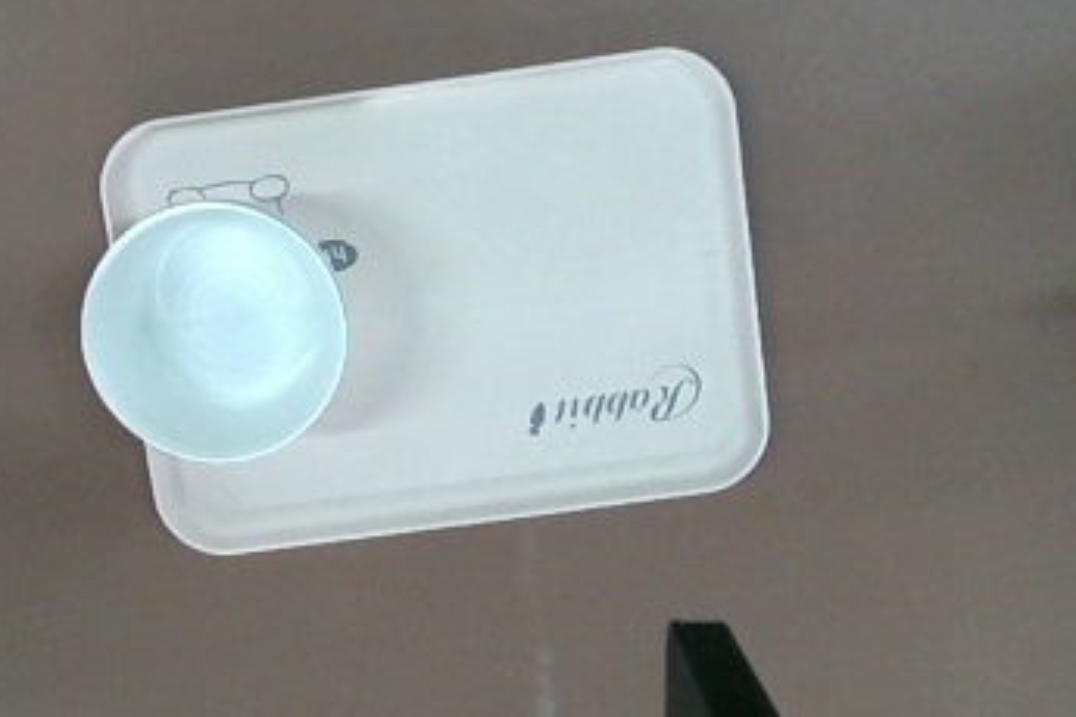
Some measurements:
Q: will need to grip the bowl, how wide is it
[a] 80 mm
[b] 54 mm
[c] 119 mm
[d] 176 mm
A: [c]
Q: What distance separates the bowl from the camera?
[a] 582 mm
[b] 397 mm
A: [a]
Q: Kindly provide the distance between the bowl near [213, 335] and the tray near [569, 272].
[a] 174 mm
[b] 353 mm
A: [a]
